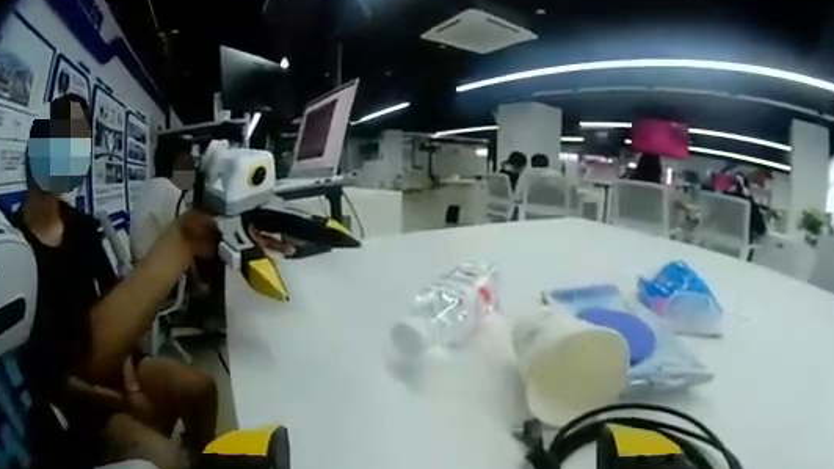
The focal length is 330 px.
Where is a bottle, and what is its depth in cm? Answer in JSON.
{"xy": [449, 309], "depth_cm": 28.7}
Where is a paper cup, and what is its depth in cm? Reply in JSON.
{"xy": [571, 359], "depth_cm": 18.5}
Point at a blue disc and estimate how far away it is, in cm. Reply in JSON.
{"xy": [641, 339], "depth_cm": 27.4}
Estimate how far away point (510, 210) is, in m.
3.417
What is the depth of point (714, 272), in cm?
57.8
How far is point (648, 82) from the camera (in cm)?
338.8
